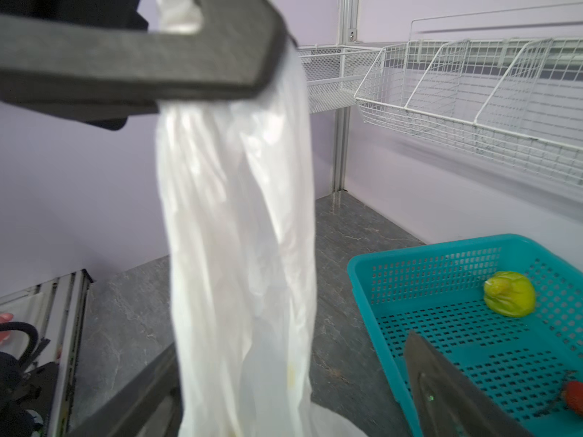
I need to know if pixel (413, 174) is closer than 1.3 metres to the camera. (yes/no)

Yes

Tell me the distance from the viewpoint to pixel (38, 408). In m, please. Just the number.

0.364

